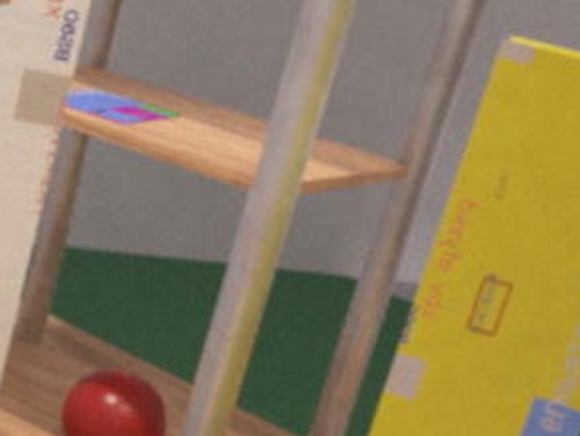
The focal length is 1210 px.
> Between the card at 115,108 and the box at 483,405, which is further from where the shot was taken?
card
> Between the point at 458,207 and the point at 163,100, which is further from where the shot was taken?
point at 163,100
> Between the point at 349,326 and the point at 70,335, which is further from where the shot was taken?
point at 70,335
